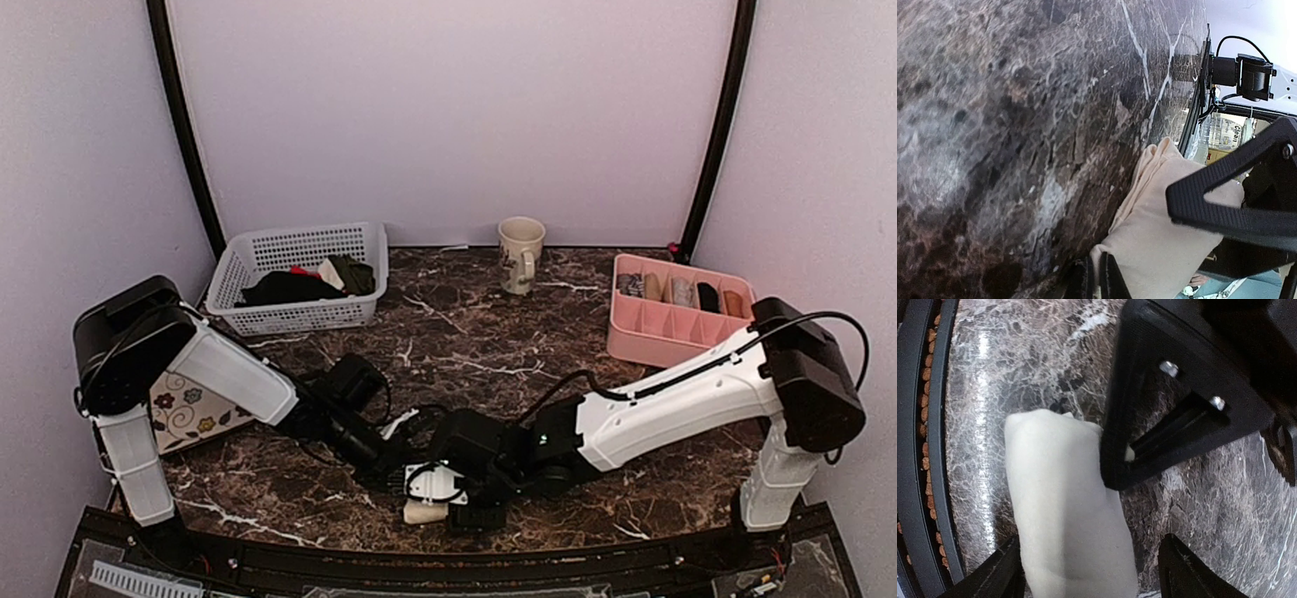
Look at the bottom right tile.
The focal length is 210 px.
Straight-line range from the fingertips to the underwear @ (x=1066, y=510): 1.4 in.
